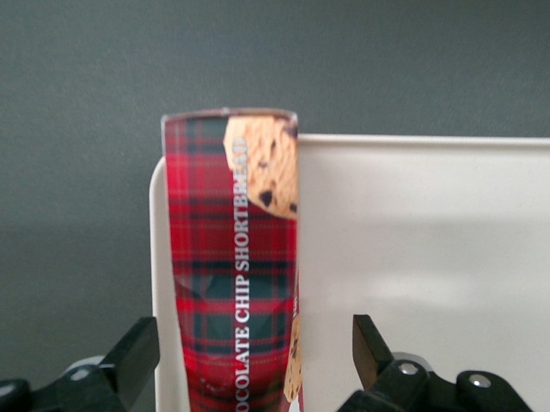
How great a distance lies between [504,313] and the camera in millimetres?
195

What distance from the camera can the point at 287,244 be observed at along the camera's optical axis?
120 millimetres

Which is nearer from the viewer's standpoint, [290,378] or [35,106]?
[290,378]

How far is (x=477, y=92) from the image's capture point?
0.600 ft

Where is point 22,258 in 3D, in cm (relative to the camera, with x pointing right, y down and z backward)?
(-15.1, 2.9, -19.6)

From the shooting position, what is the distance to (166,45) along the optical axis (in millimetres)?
182

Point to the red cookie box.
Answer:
(233, 257)

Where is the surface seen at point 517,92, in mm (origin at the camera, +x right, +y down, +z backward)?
(133, -65, -183)

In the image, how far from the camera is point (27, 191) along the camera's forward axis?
19.2cm

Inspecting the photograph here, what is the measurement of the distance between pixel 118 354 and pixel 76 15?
179 millimetres

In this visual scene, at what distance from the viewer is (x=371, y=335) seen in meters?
0.125

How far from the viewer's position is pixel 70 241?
7.67 inches

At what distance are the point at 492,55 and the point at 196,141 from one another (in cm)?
17.1

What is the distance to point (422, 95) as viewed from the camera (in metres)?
0.183

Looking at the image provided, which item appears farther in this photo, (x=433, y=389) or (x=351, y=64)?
(x=351, y=64)

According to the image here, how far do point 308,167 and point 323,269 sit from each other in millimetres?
59

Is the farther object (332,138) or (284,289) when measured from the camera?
(332,138)

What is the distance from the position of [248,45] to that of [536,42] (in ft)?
0.512
